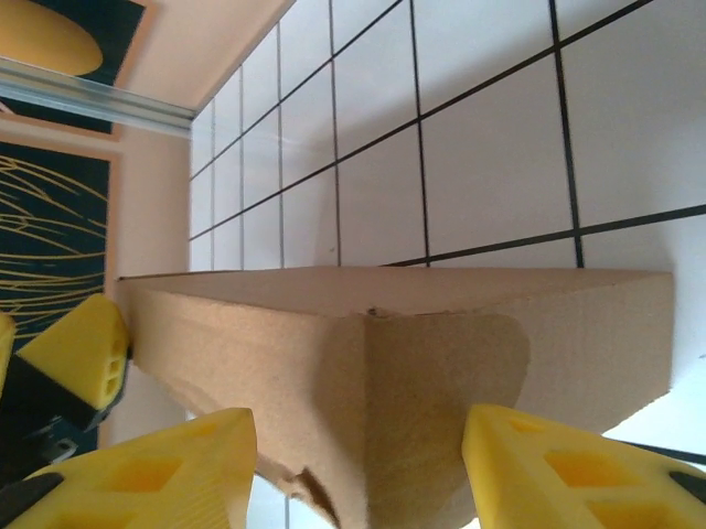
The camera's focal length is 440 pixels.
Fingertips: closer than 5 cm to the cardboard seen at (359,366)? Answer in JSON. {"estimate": true}
